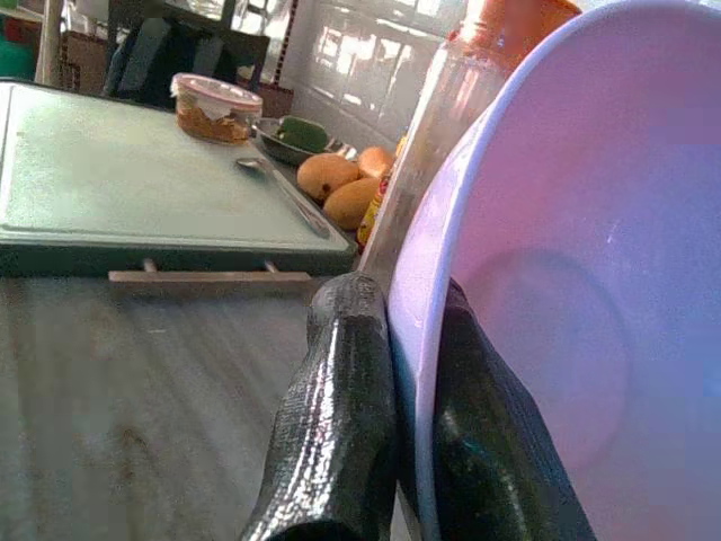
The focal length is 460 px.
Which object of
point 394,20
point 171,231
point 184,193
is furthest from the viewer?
point 394,20

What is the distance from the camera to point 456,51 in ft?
0.94

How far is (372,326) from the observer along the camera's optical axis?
7.0 centimetres

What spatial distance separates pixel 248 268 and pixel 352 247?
4.09 inches

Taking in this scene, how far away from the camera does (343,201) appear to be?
481 mm

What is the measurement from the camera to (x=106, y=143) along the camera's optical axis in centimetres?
44.6

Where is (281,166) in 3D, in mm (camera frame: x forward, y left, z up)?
(560, 98, 120)

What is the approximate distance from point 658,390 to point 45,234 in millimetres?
324

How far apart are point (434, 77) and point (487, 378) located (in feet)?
0.89

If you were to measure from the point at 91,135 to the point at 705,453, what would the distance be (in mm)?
521

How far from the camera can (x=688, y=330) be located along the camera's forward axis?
0.14 m

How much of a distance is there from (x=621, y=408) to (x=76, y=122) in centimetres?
53.4

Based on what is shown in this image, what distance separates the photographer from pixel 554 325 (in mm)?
137

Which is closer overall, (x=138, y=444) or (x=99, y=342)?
(x=138, y=444)

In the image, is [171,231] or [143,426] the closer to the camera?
[143,426]

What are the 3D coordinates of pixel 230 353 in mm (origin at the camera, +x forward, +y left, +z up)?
(273, 78, -54)

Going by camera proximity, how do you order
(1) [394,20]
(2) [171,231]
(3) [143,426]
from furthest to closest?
(1) [394,20] > (2) [171,231] > (3) [143,426]

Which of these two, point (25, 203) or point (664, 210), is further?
point (25, 203)

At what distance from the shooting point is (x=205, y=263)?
0.33m

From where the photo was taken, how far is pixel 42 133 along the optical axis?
416mm

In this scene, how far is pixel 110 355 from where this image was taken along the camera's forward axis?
0.24 meters

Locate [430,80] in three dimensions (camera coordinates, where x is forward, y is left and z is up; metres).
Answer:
(0.297, -0.046, 0.120)

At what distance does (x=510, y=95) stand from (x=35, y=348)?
25.9cm
